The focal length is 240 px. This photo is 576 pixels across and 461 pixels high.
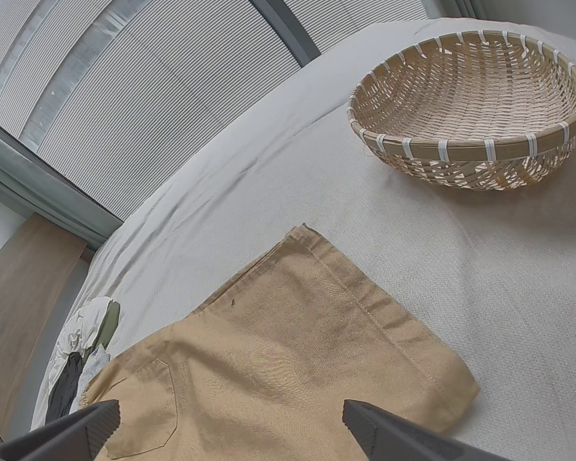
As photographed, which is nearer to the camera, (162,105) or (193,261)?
(193,261)

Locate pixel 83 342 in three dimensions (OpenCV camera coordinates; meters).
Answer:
(-0.506, 0.265, 0.420)

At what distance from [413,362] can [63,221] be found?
160.0 cm

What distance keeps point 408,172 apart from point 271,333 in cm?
21.1

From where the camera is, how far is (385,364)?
15.9cm

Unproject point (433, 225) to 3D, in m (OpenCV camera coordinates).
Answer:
(0.135, -0.009, 0.218)

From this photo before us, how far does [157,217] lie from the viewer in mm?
768

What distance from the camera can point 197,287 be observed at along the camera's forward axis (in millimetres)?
363

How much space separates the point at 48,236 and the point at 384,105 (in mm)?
1561

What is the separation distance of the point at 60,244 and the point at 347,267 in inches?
59.08

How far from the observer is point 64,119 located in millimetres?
892

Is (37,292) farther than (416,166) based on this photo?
Yes

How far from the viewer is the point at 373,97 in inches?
12.72

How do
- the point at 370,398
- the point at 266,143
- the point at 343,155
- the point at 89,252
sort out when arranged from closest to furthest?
the point at 370,398, the point at 343,155, the point at 266,143, the point at 89,252

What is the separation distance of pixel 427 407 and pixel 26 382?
1215mm

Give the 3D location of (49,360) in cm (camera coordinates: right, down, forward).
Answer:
(-98.4, 50.9, 59.6)

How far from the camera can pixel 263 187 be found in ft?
1.486

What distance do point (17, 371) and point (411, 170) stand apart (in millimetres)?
1267

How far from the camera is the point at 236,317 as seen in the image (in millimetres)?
267

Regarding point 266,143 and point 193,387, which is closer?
point 193,387

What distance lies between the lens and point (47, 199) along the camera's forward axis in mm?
914

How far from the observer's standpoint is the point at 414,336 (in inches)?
6.41

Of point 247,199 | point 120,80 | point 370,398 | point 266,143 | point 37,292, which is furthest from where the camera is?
point 120,80
